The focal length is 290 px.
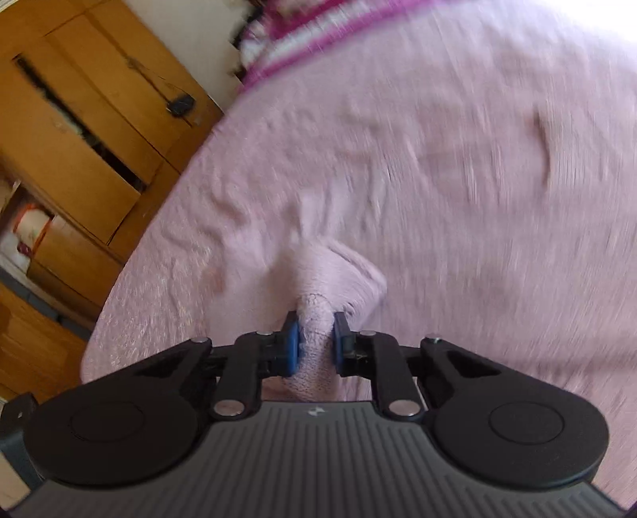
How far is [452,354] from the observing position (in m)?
0.082

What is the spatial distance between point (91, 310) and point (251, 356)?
2395 mm

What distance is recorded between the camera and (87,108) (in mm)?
1448

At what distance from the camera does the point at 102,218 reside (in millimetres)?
1621

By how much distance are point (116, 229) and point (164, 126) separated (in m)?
0.926

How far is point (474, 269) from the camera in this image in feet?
0.631

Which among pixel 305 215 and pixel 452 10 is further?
pixel 452 10

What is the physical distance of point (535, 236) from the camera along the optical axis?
17.7 centimetres

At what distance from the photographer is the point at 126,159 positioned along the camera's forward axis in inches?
68.03

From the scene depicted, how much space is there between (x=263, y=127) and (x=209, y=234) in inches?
14.70

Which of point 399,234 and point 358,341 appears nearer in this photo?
point 358,341

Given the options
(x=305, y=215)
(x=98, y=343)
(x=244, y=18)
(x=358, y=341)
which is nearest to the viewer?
(x=358, y=341)

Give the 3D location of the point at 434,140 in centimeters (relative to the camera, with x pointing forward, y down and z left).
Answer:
(29.9, -12.2, -13.0)

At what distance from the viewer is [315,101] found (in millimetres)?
615

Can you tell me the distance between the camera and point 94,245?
1.623m

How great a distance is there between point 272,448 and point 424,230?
0.220m

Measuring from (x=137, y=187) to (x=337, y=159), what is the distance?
1944 mm

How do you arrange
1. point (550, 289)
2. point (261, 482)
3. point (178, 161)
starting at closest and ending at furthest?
point (261, 482) < point (550, 289) < point (178, 161)

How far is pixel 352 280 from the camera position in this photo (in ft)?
0.592

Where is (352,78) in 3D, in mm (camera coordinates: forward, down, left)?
(584, -380, -77)

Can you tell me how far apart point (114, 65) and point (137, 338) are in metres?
2.400

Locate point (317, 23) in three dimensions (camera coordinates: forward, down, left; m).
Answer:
(1.192, -1.140, -0.002)

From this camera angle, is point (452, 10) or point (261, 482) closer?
point (261, 482)
